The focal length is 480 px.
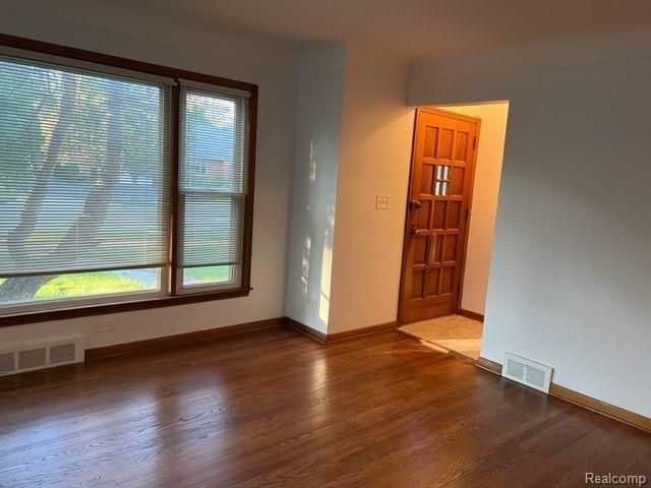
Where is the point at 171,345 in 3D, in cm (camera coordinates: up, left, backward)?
(-77, 117, -367)

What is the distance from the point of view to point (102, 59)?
120 inches

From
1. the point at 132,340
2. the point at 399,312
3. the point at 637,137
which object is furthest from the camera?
the point at 399,312

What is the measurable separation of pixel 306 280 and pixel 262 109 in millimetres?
1441

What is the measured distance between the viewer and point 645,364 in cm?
280

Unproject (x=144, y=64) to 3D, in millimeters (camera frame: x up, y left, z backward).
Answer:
(1201, 1208, -3229)

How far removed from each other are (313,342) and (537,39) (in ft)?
8.87

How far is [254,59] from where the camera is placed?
12.3 ft

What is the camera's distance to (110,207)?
10.6 feet

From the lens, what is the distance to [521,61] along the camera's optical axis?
10.7 feet

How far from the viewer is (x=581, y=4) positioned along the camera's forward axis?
2469 mm

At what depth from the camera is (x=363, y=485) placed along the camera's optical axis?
7.05ft

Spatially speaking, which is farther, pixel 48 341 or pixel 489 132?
pixel 489 132

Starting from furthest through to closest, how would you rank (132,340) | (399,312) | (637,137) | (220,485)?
(399,312)
(132,340)
(637,137)
(220,485)

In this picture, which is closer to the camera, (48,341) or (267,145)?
(48,341)

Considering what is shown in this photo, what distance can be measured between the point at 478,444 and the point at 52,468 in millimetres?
2055

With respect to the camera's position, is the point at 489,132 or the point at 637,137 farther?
the point at 489,132

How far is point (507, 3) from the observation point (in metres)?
2.53

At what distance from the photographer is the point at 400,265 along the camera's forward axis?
432 centimetres

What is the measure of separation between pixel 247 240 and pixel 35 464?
2.15m

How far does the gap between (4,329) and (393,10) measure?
3.02m

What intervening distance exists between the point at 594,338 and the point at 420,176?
192cm

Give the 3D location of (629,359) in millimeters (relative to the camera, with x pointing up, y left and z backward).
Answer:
(-686, -1803, -2865)
